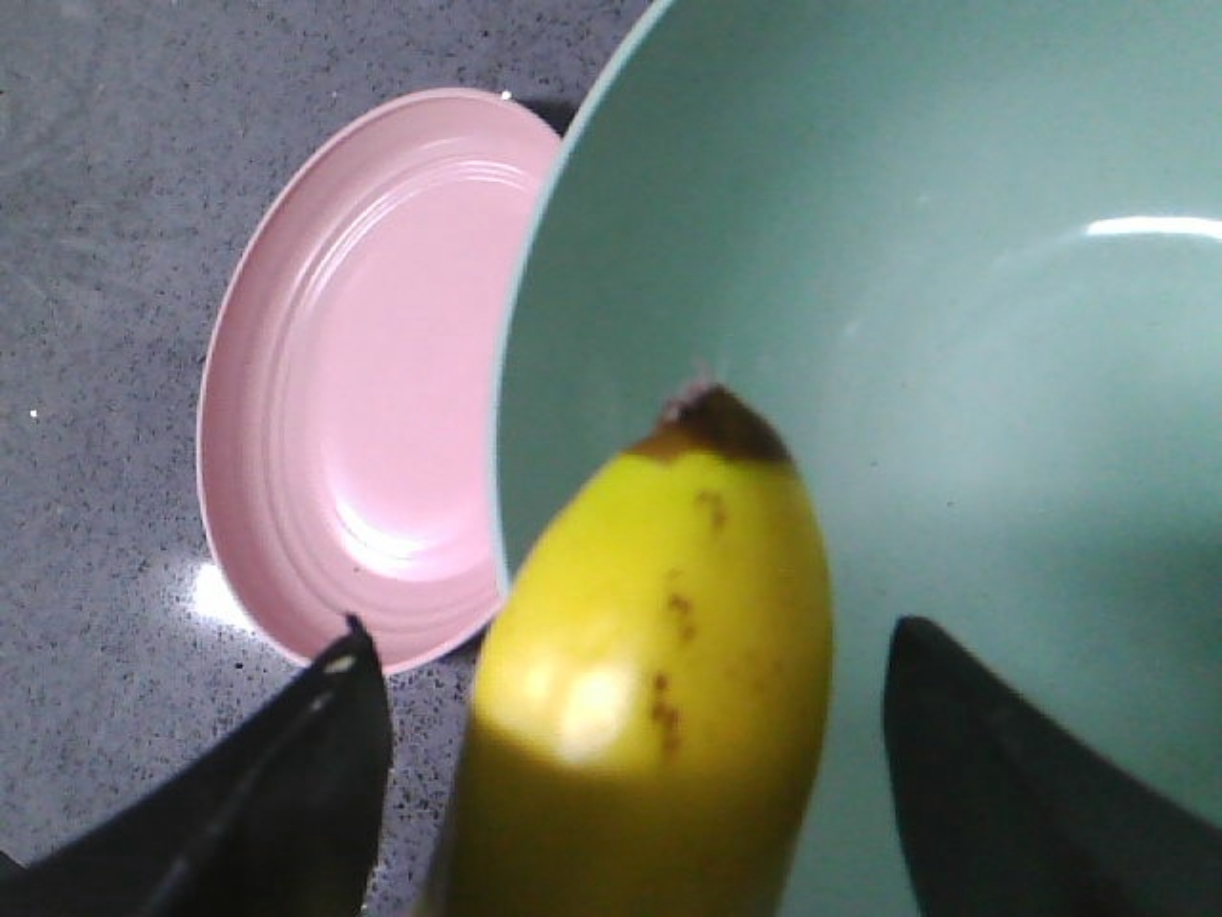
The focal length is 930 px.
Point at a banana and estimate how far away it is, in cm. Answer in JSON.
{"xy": [638, 759], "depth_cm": 9.2}
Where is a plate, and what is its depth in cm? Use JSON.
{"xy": [346, 400], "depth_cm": 36.0}
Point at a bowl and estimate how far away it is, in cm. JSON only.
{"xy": [927, 224], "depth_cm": 21.8}
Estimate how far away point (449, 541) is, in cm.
31.0
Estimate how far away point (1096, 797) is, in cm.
7.5
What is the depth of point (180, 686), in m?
0.388
